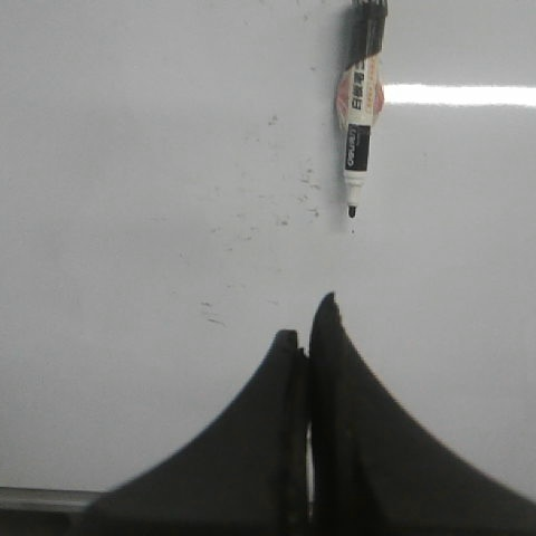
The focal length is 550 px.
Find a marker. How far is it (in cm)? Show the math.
Pixel: (361, 97)
Opposite edges: (338, 107), (379, 109)
Apparent span = √((379 − 338)² + (109 − 107)²) = 41 px
Actual span ≈ 2.6 cm
Distance = focal length × actual span / apparent span = 550 × 2.6 / 41 = 34.9 cm
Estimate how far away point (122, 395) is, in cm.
40.7
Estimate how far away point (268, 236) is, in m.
0.376
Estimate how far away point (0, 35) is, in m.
0.348
